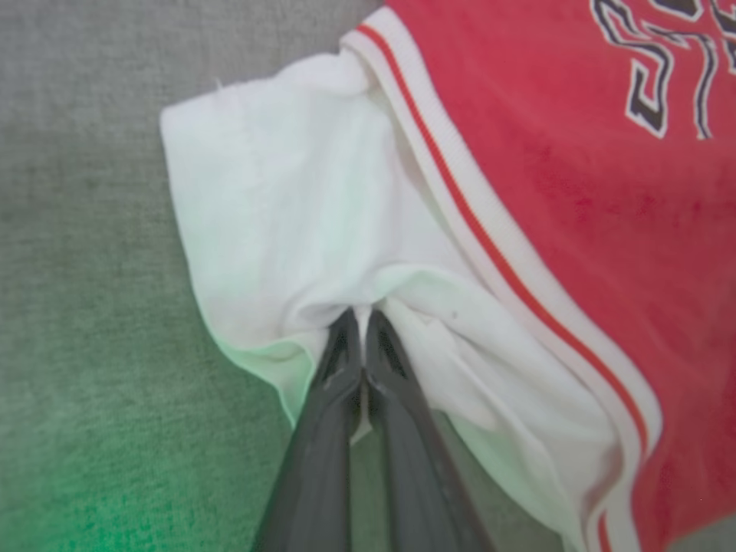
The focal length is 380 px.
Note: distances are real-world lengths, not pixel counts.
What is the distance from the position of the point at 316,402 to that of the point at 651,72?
170 mm

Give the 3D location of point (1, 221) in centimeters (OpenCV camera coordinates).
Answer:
(-7.5, -1.1, 7.3)

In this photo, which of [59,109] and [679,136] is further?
[679,136]

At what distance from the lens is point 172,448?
0.078 m

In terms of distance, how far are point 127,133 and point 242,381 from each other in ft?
0.204

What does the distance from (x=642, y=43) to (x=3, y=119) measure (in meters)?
0.205

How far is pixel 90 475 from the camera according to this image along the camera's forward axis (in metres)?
0.073

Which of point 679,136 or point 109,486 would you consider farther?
point 679,136

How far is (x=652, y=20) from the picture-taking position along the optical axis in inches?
5.71

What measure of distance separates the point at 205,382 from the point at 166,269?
26 mm

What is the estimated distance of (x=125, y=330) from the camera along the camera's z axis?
0.077m

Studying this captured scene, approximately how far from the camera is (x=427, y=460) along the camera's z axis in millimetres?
61

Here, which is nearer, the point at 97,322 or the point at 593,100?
the point at 97,322

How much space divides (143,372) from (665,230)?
0.166 m

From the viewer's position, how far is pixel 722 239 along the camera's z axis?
13.9 centimetres

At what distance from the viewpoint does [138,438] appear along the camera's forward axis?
76mm

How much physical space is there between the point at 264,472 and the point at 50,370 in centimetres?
4.9

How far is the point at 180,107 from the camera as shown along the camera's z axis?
0.282ft

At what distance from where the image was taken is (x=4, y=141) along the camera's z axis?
76mm

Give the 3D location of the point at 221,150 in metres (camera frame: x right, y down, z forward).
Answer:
(-0.033, -0.029, 0.085)

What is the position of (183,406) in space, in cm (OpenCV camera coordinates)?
(-3.9, 2.8, 7.9)
